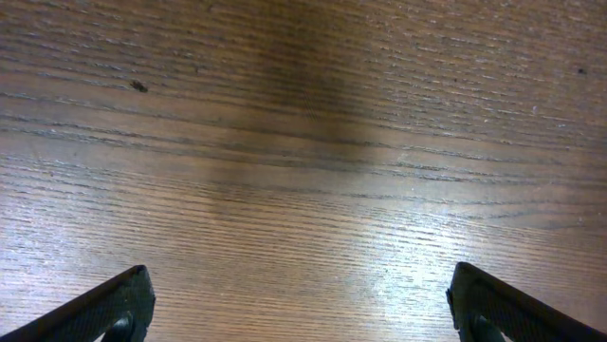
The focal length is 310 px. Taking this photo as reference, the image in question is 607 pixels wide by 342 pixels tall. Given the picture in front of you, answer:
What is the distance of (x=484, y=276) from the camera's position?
3.18 inches

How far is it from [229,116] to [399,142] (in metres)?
0.062

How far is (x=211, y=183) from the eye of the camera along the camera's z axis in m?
0.113

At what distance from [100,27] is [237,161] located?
5.7 centimetres

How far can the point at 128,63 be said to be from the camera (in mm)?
95

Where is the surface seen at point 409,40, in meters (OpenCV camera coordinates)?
(0.035, -0.043, 0.101)

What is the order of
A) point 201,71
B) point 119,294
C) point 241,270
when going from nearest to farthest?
point 119,294, point 201,71, point 241,270

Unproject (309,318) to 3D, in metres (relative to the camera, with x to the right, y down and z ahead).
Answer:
(0.002, 0.068, 0.142)

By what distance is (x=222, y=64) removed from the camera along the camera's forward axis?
9.8 cm

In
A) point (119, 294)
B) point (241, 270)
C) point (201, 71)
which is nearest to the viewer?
point (119, 294)

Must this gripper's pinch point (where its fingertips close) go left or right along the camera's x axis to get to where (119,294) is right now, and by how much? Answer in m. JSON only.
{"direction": "left", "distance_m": 0.046}

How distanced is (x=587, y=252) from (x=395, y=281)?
0.310 ft

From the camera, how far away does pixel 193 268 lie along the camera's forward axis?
12.5 centimetres

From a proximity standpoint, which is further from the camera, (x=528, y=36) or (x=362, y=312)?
(x=362, y=312)

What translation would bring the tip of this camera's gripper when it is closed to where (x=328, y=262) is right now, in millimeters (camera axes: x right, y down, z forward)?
(11, 5, 36)

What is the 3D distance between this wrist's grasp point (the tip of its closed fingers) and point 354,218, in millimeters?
39

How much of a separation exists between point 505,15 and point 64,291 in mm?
192

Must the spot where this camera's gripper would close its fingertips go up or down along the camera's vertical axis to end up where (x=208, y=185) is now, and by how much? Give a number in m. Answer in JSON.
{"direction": "up", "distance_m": 0.029}

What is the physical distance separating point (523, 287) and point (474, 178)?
0.072 metres

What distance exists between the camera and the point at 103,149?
0.104 meters

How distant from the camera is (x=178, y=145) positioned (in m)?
0.106

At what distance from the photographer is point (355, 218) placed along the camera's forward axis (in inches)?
4.90

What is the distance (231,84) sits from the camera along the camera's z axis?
3.96 inches

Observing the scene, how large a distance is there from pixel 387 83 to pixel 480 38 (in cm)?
3.4

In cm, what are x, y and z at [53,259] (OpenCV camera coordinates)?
(-9.6, 3.4, 11.7)

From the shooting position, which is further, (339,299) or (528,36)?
(339,299)

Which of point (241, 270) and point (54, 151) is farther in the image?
point (241, 270)
